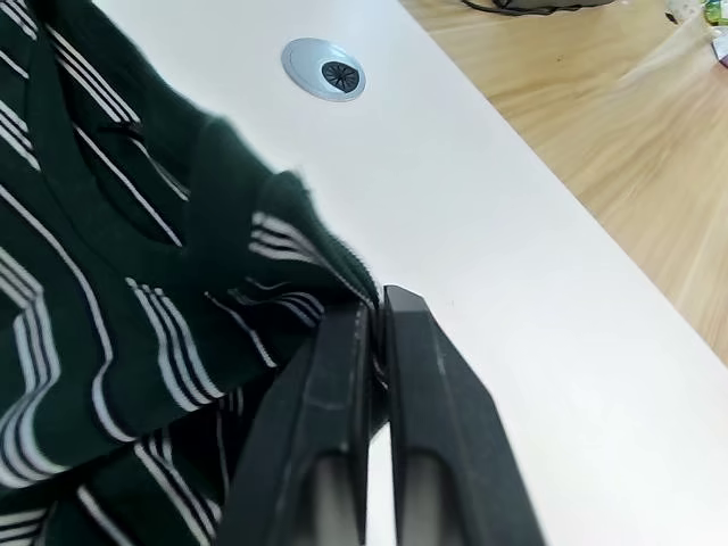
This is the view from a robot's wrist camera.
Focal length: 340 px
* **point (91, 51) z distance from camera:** 196 millimetres
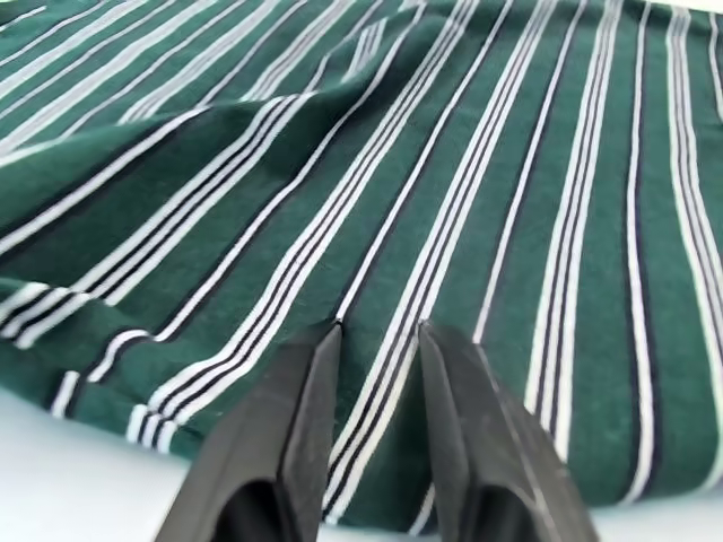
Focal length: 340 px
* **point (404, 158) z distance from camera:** 130 millimetres
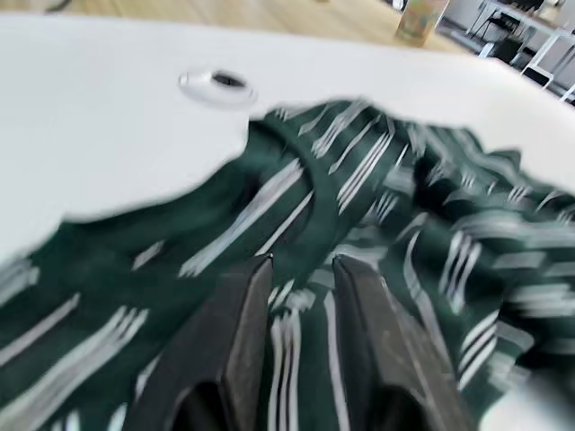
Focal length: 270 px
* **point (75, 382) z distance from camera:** 65 millimetres
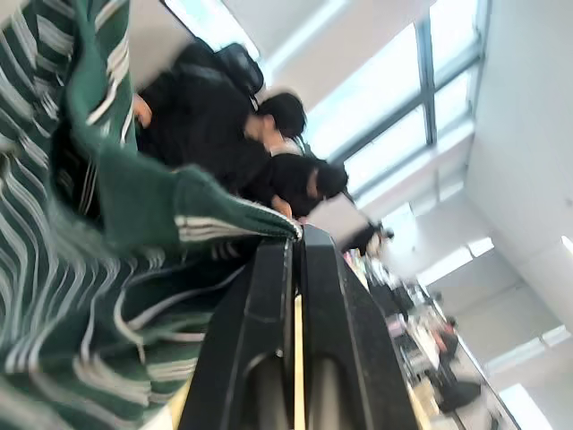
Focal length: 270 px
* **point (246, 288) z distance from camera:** 65 millimetres
